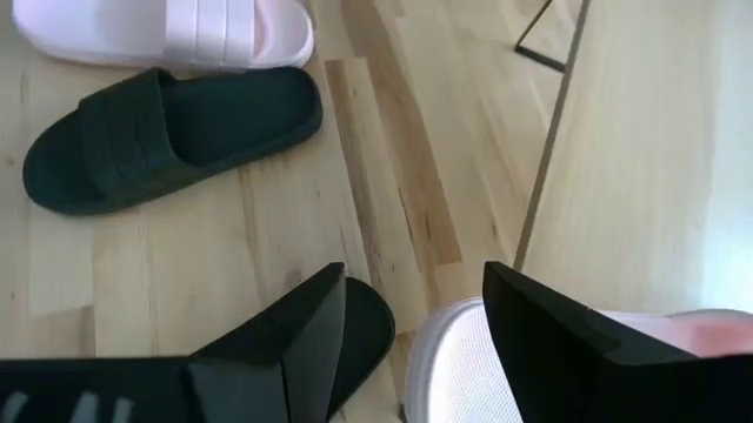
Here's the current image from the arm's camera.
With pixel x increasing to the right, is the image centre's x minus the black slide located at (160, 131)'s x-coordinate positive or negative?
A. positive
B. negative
A
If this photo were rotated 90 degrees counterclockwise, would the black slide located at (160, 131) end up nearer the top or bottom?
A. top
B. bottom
B
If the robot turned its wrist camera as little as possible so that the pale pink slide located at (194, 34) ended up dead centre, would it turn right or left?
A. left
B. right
A
